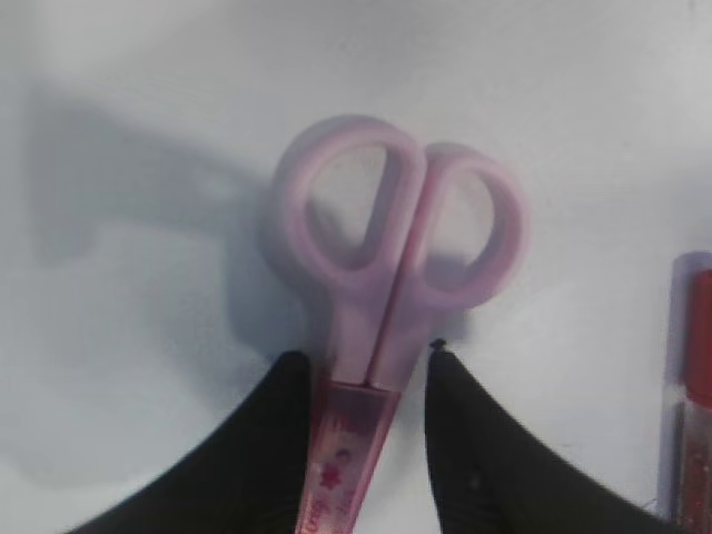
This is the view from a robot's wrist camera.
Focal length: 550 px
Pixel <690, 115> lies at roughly 123 millimeters from the camera.
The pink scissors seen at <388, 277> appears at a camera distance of 116 millimeters.
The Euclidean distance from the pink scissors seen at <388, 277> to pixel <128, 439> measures 65 millimeters.
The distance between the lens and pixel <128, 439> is 116 millimeters.
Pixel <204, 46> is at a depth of 101 millimeters.
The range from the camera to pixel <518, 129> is 116 millimeters.
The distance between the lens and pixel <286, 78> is 105 millimeters.
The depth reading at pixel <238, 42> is 102 millimeters.
